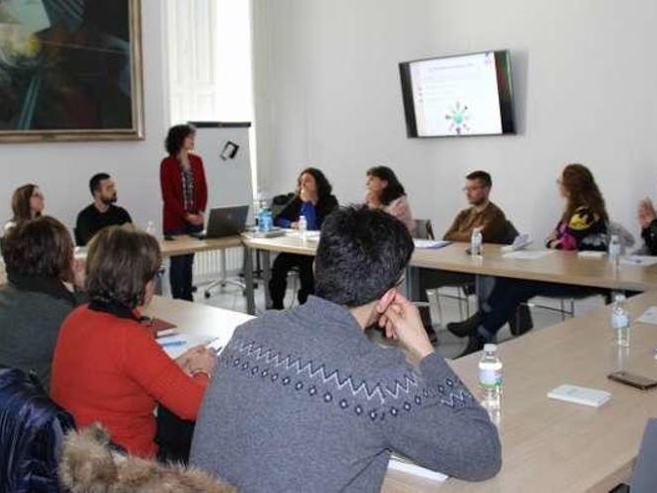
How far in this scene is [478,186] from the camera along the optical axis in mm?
6159

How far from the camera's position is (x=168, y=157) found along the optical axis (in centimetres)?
721

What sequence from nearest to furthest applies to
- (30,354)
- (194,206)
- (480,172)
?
(30,354) → (480,172) → (194,206)

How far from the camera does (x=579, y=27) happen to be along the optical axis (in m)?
6.74

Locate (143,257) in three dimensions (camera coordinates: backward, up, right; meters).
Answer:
(-2.57, -0.03, -0.55)

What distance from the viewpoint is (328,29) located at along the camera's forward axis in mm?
8690

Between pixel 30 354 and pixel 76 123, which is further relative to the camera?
pixel 76 123

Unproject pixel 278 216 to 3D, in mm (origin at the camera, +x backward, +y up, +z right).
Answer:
(-7756, 270, -454)

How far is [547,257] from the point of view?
535 cm

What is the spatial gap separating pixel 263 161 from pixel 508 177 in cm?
299

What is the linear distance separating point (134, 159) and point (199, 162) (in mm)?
768

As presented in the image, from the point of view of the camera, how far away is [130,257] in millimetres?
2544

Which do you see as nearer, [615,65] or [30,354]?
[30,354]

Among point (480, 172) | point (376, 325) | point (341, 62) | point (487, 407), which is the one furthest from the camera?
point (341, 62)

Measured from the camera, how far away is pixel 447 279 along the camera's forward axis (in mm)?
6133

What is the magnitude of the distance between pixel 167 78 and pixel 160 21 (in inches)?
20.1

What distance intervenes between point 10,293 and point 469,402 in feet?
5.93

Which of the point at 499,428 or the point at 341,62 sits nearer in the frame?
the point at 499,428

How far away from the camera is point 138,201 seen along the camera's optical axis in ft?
25.8

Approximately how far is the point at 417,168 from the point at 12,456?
653cm

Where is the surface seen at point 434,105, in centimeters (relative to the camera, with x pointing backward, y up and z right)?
(-773, 128, 96)

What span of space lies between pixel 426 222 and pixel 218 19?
3.42 m

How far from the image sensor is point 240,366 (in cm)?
166
